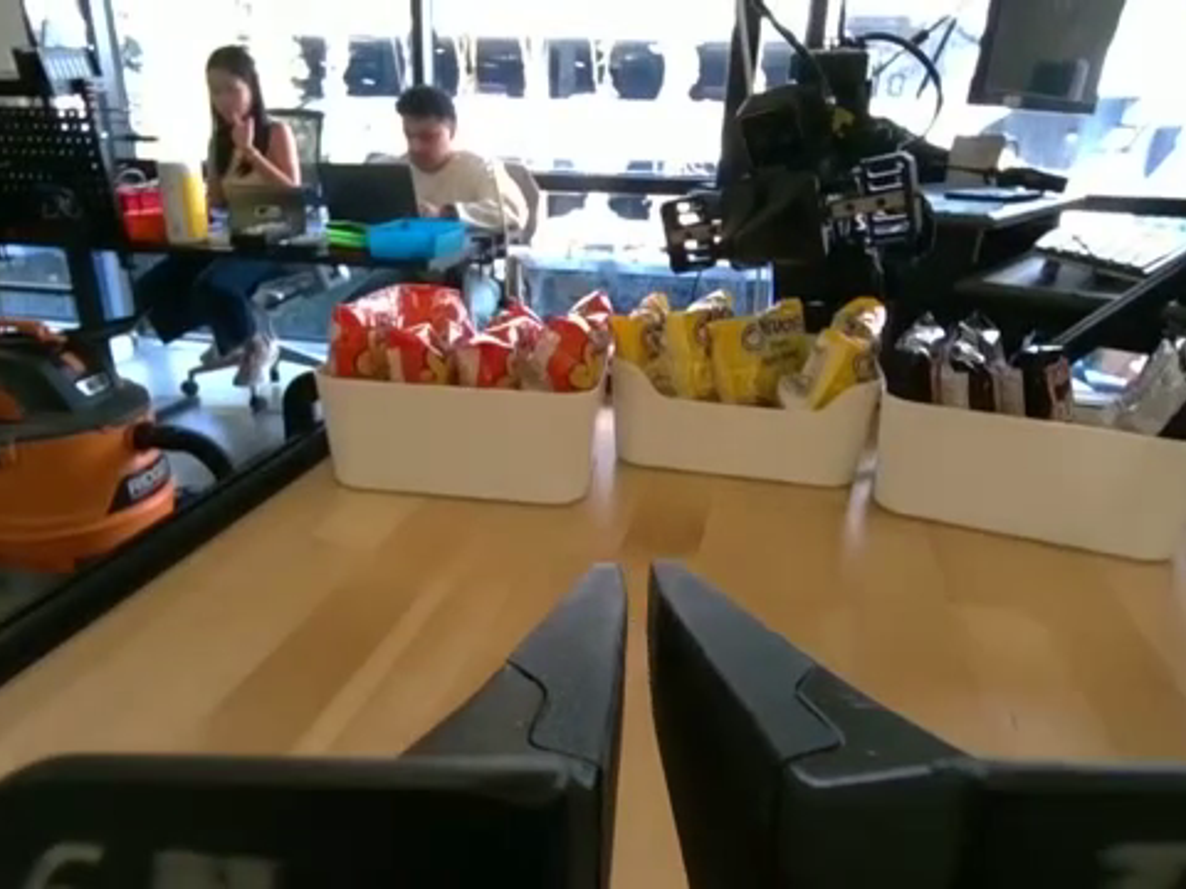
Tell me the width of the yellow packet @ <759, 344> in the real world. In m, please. 0.066 m
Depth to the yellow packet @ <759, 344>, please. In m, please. 0.568 m
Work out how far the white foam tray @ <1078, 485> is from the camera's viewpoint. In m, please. 0.502 m
